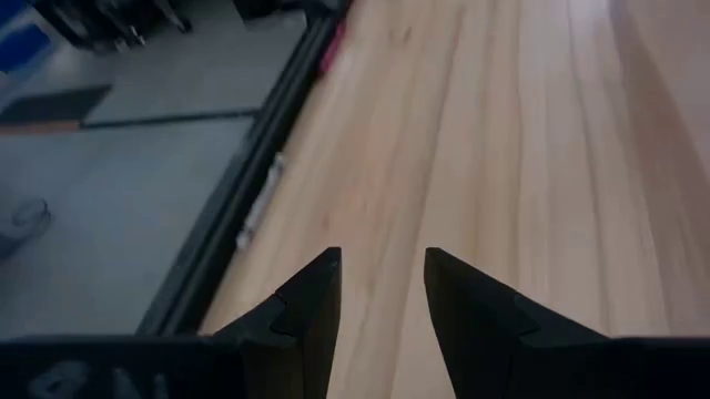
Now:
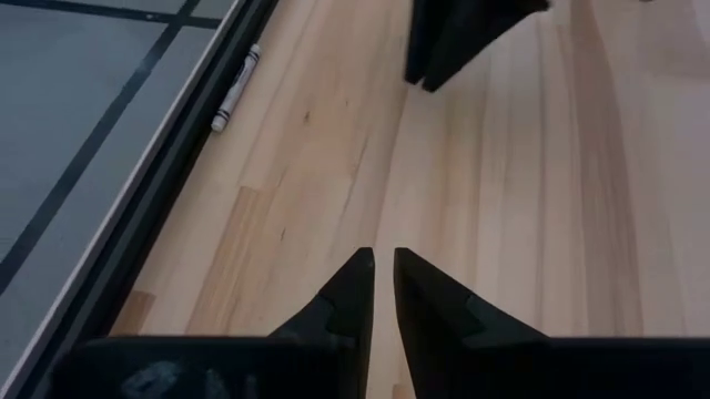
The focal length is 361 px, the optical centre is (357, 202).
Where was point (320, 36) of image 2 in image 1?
[339, 137]
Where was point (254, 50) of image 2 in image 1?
[278, 162]
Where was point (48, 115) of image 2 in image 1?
[164, 212]
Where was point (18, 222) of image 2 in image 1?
[141, 307]
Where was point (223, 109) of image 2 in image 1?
[247, 226]
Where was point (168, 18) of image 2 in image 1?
[253, 113]
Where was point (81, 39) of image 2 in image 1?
[189, 144]
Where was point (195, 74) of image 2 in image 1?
[223, 197]
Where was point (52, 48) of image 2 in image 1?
[169, 155]
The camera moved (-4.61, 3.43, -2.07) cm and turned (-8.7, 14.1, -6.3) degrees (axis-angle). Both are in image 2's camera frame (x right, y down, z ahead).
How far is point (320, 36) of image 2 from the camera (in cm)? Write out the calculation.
In image 1: (339, 137)
Lens distortion: small
Corrected for the turn = (339, 137) rotated by (8.7, -14.1, 6.3) degrees = (255, 67)
Disparity in x = 255 - 320 = -65 px
Pixels from centre = 255 - 357 = -102 px
Depth = (focal length * move right - pixels from centre * move ahead) / disparity = (361 * (-4.61) - (-102) * (-2.07)) / (-65) = (-1664.21 - 211.14) / (-65) = -1875.35 / (-65) = 28.9 cm
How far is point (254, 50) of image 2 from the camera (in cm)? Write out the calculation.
In image 1: (278, 162)
Lens distortion: small
Corrected for the turn = (278, 162) rotated by (8.7, -14.1, 6.3) degrees = (182, 84)
Disparity in x = 182 - 254 = -72 px
Pixels from centre = 182 - 357 = -175 px
Depth = (focal length * move right - pixels from centre * move ahead) / disparity = (361 * (-4.61) - (-175) * (-2.07)) / (-72) = (-1664.21 - 362.25) / (-72) = -2026.46 / (-72) = 28.1 cm
